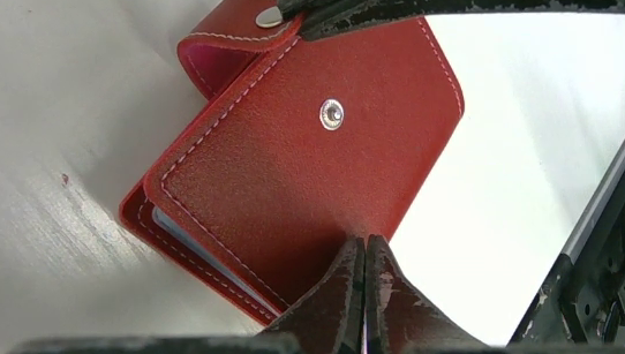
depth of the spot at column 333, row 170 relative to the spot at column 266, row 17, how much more 25 mm
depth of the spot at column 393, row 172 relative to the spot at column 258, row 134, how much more 29 mm
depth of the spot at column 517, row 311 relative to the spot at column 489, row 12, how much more 156 mm
